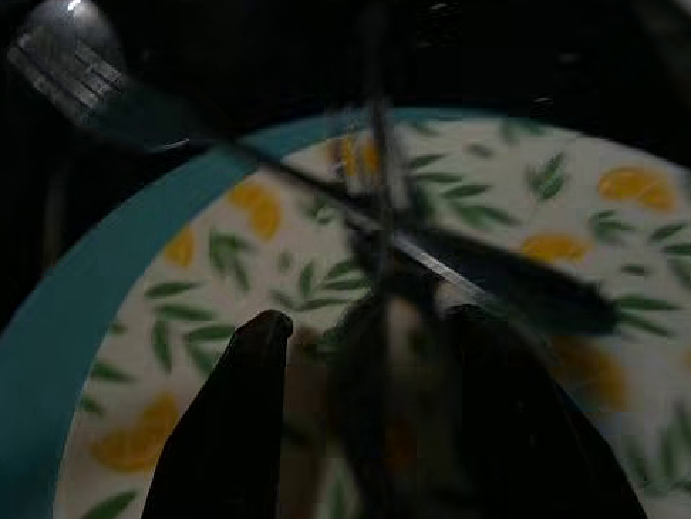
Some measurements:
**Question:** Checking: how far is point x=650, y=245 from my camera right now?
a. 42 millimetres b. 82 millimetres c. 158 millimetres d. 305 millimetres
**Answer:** c. 158 millimetres

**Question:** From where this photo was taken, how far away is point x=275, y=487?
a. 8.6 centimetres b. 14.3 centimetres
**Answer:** a. 8.6 centimetres

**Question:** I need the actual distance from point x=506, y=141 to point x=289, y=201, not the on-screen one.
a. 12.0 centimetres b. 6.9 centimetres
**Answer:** b. 6.9 centimetres

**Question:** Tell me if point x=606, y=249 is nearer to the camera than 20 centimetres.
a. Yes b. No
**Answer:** a. Yes

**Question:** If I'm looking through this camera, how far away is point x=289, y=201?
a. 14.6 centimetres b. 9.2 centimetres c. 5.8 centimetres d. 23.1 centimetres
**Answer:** a. 14.6 centimetres

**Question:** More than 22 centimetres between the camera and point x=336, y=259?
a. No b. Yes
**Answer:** a. No

